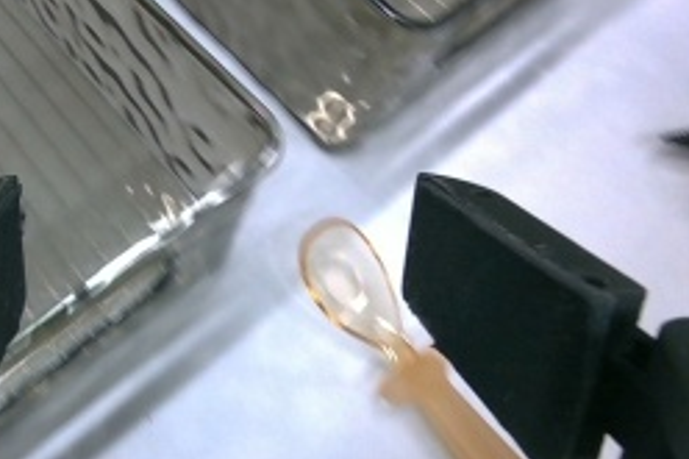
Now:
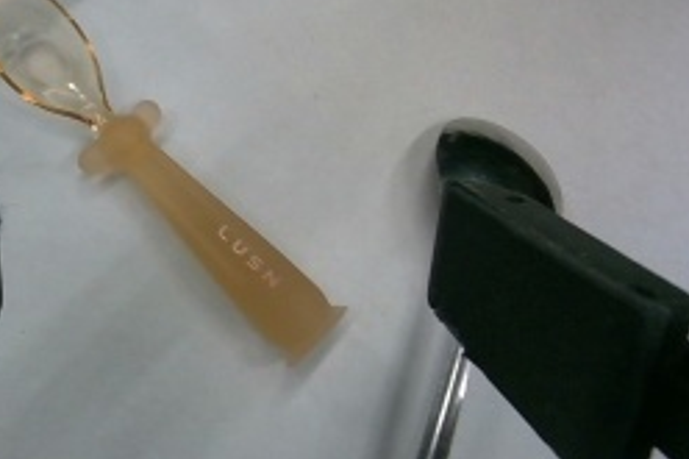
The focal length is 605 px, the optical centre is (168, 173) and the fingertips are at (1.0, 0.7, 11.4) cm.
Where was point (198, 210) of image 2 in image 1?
[495, 458]
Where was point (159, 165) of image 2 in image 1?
[456, 407]
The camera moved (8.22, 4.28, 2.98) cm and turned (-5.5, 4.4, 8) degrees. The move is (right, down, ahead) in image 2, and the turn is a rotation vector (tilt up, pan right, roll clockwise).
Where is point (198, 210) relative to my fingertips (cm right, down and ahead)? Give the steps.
In image 1: (495, 458)
Lens distortion: small
Corrected for the turn = (495, 458) rotated by (5.5, -4.4, -8) degrees = (457, 340)
Parallax in x = 457 - 198 = 259 px
Pixels from centre = 457 - 168 = 289 px
Depth = (focal length · move right - pixels from centre · move ahead) / parallax = (605 · 8.22 - 289 · 2.98) / 259 = (4973.1 - 861.22) / 259 = 4111.88 / 259 = 15.9 cm
Right of the camera = (x - centre x) · depth / focal length = (198 - 168) · 15.9 / 605 = 0.8 cm
Down from the camera = (y - centre y) · depth / focal length = (210 - 173) · 15.9 / 605 = 1.0 cm
Offset = (right, down, depth) - fingertips = (0.8, 1.0, 15.9) - (1.0, 0.7, 11.4) = (-0.2, 0.3, 4.5) cm
Between the fingers? no
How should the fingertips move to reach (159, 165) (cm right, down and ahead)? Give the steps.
In image 1: (456, 407)
Lens distortion: small
Corrected for the turn = (456, 407) rotated by (5.5, -4.4, -8) degrees = (418, 300)
Parallax in x = 418 - 159 = 259 px
Pixels from centre = 418 - 168 = 250 px
Depth = (focal length · move right - pixels from centre · move ahead) / parallax = (605 · 8.22 - 250 · 2.98) / 259 = (4973.1 - 745) / 259 = 4228.1 / 259 = 16.3 cm
Right of the camera = (x - centre x) · depth / focal length = (159 - 168) · 16.3 / 605 = -0.2 cm
Down from the camera = (y - centre y) · depth / focal length = (165 - 173) · 16.3 / 605 = -0.2 cm
Offset = (right, down, depth) - fingertips = (-0.2, -0.2, 16.3) - (1.0, 0.7, 11.4) = (-1.2, -0.9, 4.9) cm
Between the fingers? no
